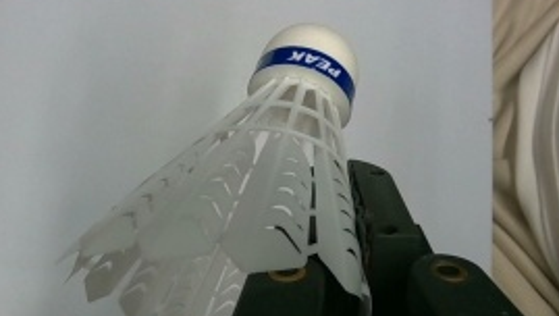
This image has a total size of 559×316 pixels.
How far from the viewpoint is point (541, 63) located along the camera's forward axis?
13.30 inches

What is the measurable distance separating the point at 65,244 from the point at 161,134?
0.279ft

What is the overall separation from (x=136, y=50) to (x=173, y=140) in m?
0.063

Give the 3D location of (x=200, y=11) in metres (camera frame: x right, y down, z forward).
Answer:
(-0.051, -0.094, 0.301)

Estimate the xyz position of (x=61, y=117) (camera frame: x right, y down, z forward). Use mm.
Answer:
(-133, -24, 282)

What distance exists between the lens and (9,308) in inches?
10.13

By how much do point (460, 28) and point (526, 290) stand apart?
0.635 ft

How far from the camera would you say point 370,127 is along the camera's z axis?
28.6 cm

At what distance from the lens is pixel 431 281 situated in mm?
69

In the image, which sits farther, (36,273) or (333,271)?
(36,273)

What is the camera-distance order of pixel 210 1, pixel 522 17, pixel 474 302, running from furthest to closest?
pixel 522 17 → pixel 210 1 → pixel 474 302

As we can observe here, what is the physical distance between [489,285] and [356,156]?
216 mm

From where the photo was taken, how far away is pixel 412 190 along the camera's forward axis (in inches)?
10.93

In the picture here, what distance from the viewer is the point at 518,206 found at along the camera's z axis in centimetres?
32.4

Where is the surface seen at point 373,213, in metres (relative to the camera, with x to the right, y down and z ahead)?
(0.019, 0.011, 0.089)

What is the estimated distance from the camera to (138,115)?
11.19 inches

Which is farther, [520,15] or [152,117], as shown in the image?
[520,15]

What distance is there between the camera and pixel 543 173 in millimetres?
309

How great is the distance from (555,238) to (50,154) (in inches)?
13.18

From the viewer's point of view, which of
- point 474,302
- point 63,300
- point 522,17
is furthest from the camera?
point 522,17

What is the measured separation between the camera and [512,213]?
0.326 m

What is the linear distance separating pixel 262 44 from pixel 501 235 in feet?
0.730
